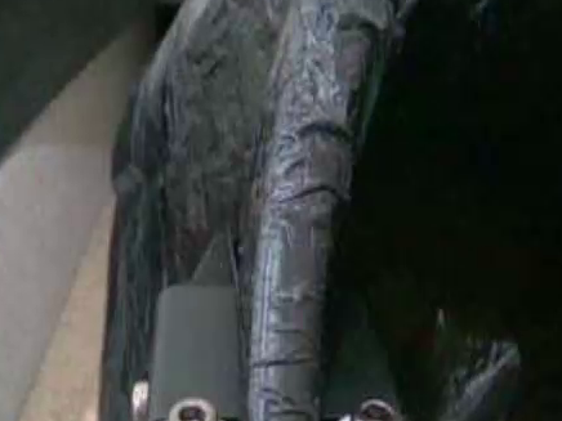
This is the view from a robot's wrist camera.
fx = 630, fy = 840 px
Input: Depth to the point at [303, 177], please. Answer in centimeters. Use a full sentence.
Output: The distance from the camera to the point at [303, 177] comes out to 9.8 cm.
Input: The point at [12, 260]: less than 70 cm from camera? Reply YES or NO.
Output: YES
Input: Would the point at [137, 160] be more than 22 cm from the camera in this shot? Reply YES or NO.
Output: NO
Input: Compute the depth of the point at [190, 120] in camera coordinates. Answer in centimeters. Use a full sentence.
Output: The distance between the lens and the point at [190, 120] is 14.5 cm.
